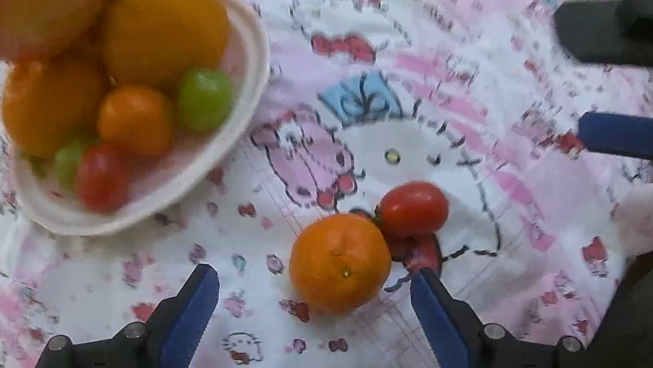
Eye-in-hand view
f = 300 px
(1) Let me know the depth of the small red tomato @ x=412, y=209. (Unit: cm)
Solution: Depth: 13.7cm.
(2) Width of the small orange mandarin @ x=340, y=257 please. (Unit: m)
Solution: 0.043m or so.
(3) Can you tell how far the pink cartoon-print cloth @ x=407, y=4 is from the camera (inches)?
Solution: Roughly 8.1in from the viewpoint.
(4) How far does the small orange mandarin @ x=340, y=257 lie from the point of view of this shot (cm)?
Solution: Roughly 11.4cm from the viewpoint.
